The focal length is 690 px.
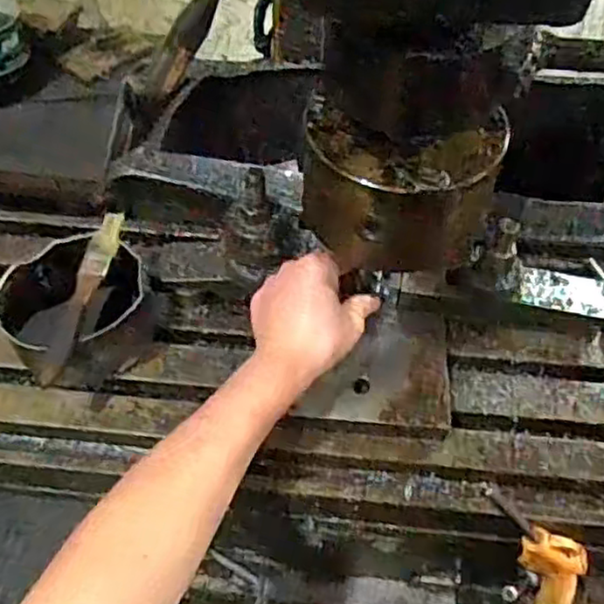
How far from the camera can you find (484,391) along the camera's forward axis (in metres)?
0.527

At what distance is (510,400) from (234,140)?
422mm

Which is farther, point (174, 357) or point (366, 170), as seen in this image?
point (174, 357)

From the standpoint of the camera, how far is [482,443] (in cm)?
50.4

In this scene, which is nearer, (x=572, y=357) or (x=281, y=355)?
(x=281, y=355)

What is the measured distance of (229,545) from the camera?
0.604 meters

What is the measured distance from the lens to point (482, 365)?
0.561 metres

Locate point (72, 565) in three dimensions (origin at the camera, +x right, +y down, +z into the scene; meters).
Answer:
(-0.107, 0.123, 0.324)

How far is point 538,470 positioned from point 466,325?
12.7cm

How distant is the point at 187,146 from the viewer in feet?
2.474

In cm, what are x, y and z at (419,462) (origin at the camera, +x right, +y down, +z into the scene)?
(8.4, 11.6, 50.2)

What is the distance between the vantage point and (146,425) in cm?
50.2

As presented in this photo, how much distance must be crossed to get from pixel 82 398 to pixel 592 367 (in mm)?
397

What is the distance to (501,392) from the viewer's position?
1.726 feet

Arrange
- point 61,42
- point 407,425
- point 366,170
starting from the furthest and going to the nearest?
point 61,42, point 407,425, point 366,170

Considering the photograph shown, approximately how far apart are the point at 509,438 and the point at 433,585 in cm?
17.0

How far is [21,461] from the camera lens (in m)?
0.489

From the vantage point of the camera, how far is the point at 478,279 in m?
0.551

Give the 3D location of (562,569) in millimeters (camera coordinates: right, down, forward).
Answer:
(179, 184, 481)

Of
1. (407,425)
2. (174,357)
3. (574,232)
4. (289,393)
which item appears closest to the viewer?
(289,393)

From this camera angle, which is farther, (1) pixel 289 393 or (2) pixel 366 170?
(1) pixel 289 393

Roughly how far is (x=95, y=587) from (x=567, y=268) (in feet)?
1.538

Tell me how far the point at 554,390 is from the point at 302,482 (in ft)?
0.670
